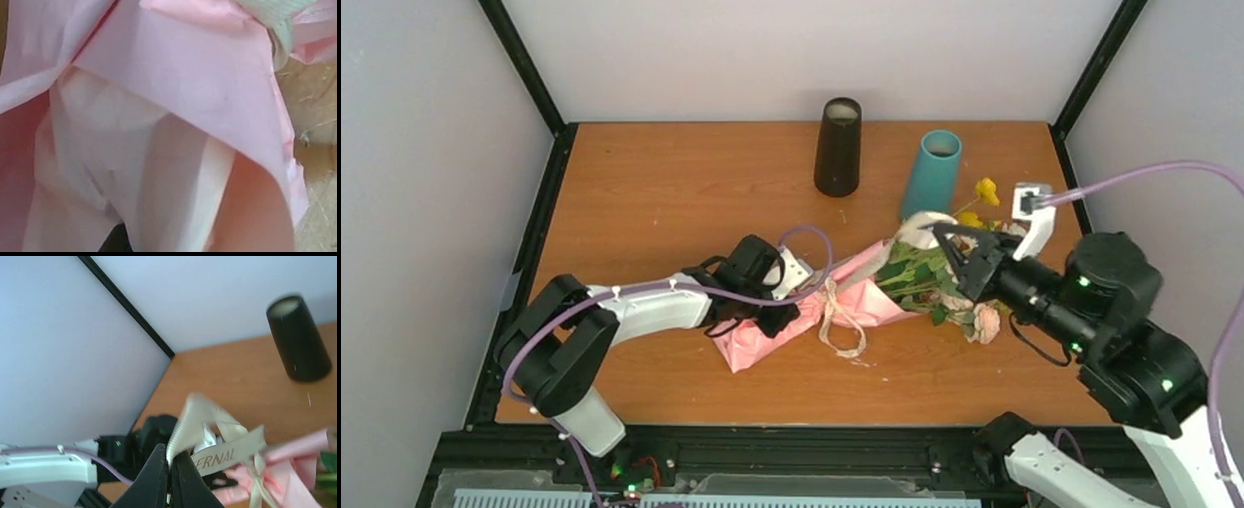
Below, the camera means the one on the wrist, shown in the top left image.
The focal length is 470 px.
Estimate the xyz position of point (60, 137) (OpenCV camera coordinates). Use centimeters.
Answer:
(-1.8, 0.2, 7.9)

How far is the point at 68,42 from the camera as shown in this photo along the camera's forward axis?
78mm

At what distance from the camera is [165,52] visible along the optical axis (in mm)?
67

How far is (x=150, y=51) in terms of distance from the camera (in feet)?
0.221

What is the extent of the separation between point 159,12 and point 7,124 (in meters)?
0.069

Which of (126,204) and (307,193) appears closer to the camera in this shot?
(126,204)

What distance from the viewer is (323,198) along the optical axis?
0.482 feet

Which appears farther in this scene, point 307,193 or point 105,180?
point 307,193

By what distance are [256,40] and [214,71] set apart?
0.015 meters

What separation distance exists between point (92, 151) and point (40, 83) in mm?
17

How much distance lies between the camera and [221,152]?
62mm

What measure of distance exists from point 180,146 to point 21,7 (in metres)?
0.047

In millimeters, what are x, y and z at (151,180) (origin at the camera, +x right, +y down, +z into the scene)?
(-2, 7, 67)

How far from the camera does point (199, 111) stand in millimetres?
62

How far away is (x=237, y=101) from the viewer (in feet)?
0.213

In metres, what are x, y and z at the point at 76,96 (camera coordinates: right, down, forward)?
(-0.015, -0.005, 0.076)

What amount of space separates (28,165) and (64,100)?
0.177ft

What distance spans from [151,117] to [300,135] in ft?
0.297

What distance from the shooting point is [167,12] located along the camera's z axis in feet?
0.238

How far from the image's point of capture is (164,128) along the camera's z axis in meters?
0.066
